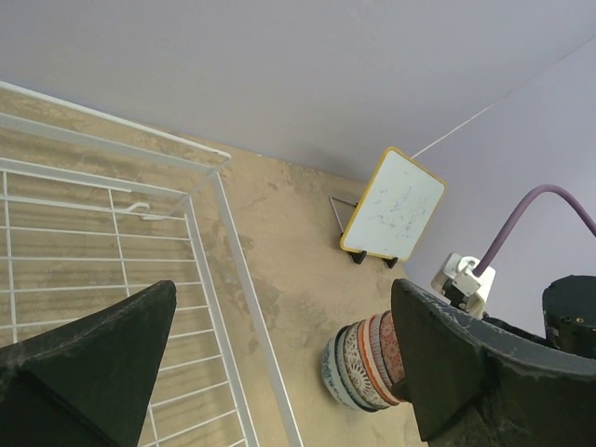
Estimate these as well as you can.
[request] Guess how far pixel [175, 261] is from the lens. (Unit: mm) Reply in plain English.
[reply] Along the camera's viewing axis, pixel [175, 261] is 430mm out.
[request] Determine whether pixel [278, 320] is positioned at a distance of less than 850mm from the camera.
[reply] Yes.
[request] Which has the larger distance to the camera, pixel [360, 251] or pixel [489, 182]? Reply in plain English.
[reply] Seen from the camera, of pixel [360, 251] and pixel [489, 182] the further one is pixel [489, 182].
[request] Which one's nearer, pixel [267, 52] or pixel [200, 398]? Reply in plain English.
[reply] Checking pixel [267, 52] against pixel [200, 398], the one with less depth is pixel [200, 398].
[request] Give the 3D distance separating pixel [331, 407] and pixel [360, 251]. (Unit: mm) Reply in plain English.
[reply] The segment joining pixel [331, 407] and pixel [360, 251] has a length of 318mm.
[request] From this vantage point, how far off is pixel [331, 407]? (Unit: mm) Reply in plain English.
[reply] Seen from the camera, pixel [331, 407] lies at a depth of 503mm.
